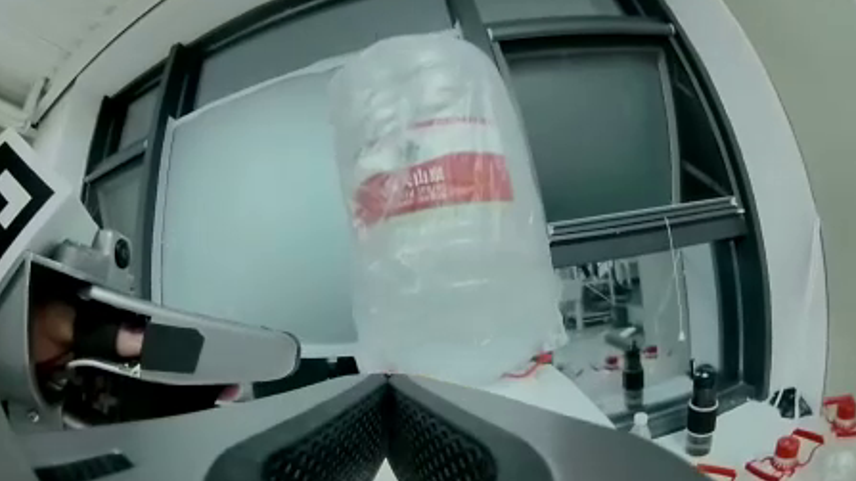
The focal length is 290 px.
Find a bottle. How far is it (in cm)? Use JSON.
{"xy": [437, 200], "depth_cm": 28.6}
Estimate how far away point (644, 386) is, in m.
0.88
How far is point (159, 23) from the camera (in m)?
1.24
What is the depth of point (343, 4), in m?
1.31
